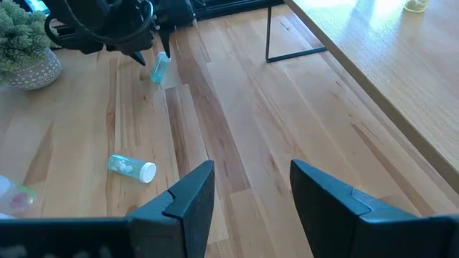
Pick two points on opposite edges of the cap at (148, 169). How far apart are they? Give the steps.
Physical span ≈ 2.9 cm
Edges: (142, 182), (152, 162)
Apparent span = sqrt((152 - 142)^2 + (182 - 162)^2) = 22 px
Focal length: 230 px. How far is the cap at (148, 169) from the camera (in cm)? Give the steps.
Distance from the camera = focal length * physical span / apparent span = 230 * 2.9 / 22 = 30.3 cm
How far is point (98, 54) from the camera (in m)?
0.508
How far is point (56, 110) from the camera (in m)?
0.407
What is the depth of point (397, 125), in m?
0.183
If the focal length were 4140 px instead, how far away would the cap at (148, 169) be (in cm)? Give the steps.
Distance from the camera = focal length * physical span / apparent span = 4140 * 2.9 / 22 = 545.7 cm
